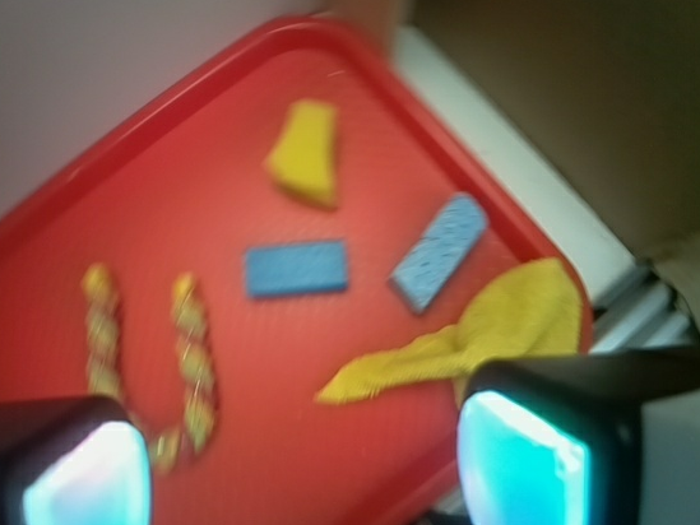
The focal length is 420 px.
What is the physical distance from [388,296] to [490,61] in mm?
175

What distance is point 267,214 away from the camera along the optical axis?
288mm

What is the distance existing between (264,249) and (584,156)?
215 mm

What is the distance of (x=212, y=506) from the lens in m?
0.253

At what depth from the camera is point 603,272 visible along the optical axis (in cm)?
29.0

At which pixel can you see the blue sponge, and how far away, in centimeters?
[437, 252], 27.1 centimeters

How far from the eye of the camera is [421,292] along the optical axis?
26.5 centimetres

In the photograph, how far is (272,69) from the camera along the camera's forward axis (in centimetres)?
31.4

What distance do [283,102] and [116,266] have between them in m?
0.170

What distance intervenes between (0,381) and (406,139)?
0.338 m

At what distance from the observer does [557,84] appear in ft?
0.845

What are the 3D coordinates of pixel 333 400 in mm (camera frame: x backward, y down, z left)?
(-264, 87, 10)

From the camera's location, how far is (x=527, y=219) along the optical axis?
271 millimetres

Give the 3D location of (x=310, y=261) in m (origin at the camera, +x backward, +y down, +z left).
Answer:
(-0.273, 0.000, 0.025)

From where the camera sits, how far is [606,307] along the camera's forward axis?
11.10 inches
